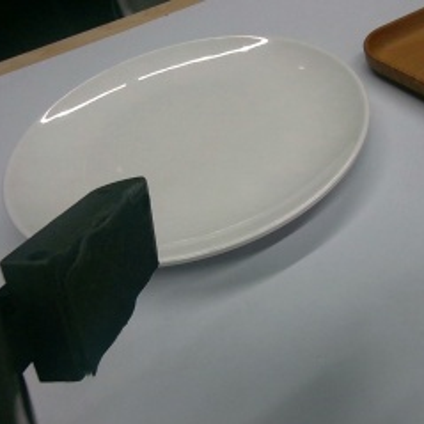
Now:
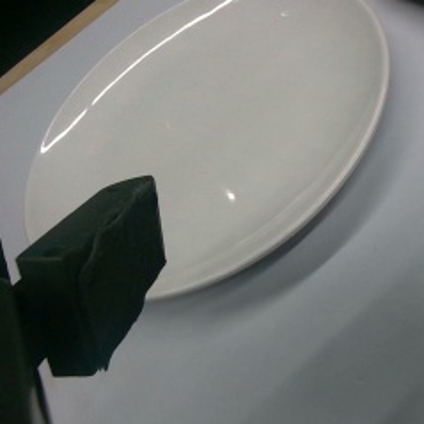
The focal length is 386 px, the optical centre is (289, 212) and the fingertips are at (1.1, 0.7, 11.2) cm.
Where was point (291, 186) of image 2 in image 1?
[270, 196]
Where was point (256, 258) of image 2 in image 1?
[233, 246]
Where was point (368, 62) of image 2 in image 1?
[351, 117]
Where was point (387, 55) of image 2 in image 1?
[368, 114]
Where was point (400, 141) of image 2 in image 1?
[369, 177]
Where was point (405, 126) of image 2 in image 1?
[374, 168]
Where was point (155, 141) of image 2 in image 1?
[146, 144]
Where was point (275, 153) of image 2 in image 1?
[259, 169]
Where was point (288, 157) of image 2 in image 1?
[271, 173]
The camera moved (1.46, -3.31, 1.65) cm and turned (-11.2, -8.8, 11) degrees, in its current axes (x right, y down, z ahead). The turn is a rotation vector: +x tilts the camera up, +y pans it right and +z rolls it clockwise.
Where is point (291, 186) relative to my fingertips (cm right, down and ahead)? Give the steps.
In image 1: (270, 196)
Lens distortion: small
Without the rotation = (270, 196) rotated by (11.2, 8.8, -11) degrees = (319, 117)
Parallax in y = 117 - 186 = -69 px
Pixels from centre = 117 - 212 = -95 px
Depth = (focal length * move down - pixels from centre * move ahead) / parallax = (386 * (-3.31) - (-95) * 1.65) / (-69) = (-1277.66 - (-156.75)) / (-69) = -1120.91 / (-69) = 16.2 cm
Right of the camera = (x - centre x) * depth / focal length = (291 - 289) * 16.2 / 386 = 0.1 cm
Down from the camera = (y - centre y) * depth / focal length = (186 - 212) * 16.2 / 386 = -1.1 cm
Offset = (right, down, depth) - fingertips = (0.1, -1.1, 16.2) - (1.1, 0.7, 11.2) = (-1.0, -1.8, 5.0) cm
If I closed now, would that point be between the fingertips? no
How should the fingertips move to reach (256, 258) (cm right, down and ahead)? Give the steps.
In image 1: (233, 246)
Lens distortion: small
Without the rotation = (233, 246) rotated by (11.2, 8.8, -11) degrees = (293, 175)
Parallax in y = 175 - 258 = -83 px
Pixels from centre = 175 - 212 = -37 px
Depth = (focal length * move down - pixels from centre * move ahead) / parallax = (386 * (-3.31) - (-37) * 1.65) / (-83) = (-1277.66 - (-61.05)) / (-83) = -1216.61 / (-83) = 14.7 cm
Right of the camera = (x - centre x) * depth / focal length = (256 - 289) * 14.7 / 386 = -1.3 cm
Down from the camera = (y - centre y) * depth / focal length = (258 - 212) * 14.7 / 386 = 1.8 cm
Offset = (right, down, depth) - fingertips = (-1.3, 1.8, 14.7) - (1.1, 0.7, 11.2) = (-2.4, 1.1, 3.5) cm
If I closed now, would that point be between the fingertips? no
